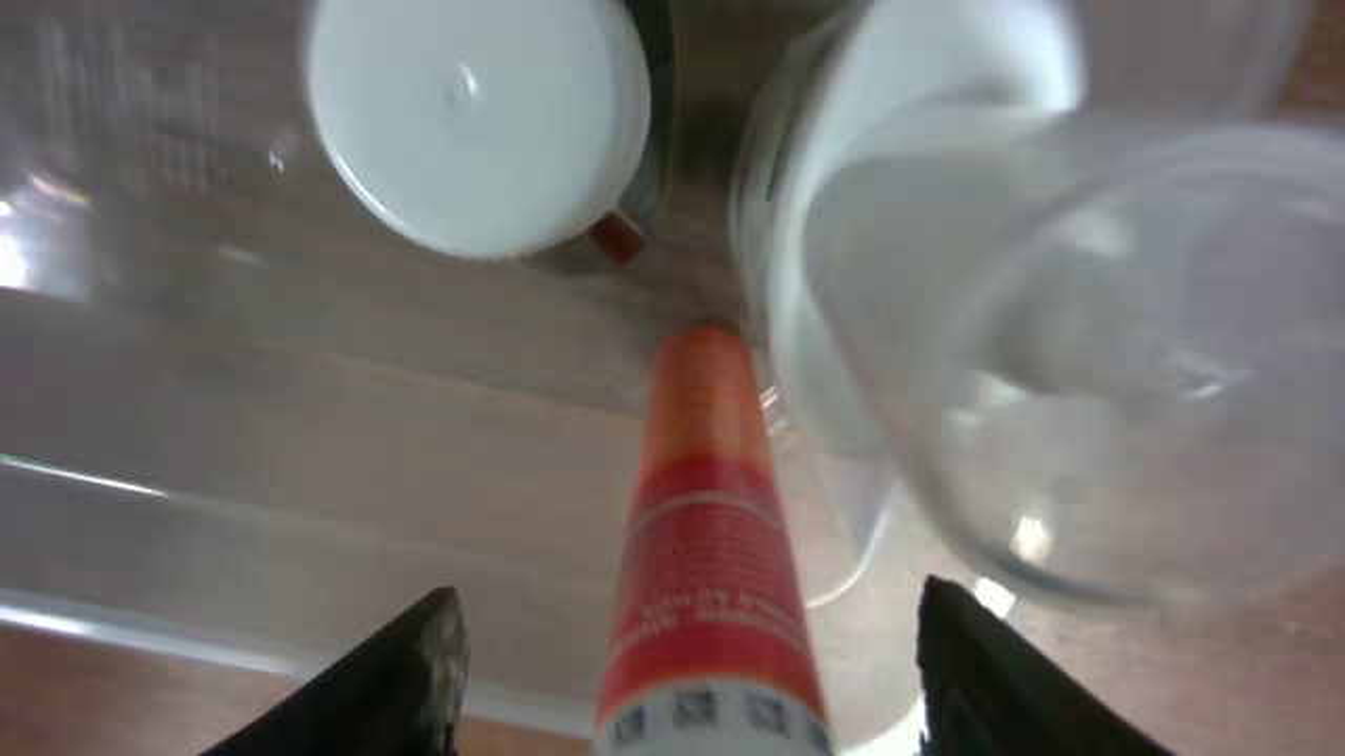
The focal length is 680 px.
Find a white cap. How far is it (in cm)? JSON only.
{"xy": [478, 95], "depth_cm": 6.0}
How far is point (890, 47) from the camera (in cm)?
7.4
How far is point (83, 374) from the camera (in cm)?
20.3
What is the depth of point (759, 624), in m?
0.082
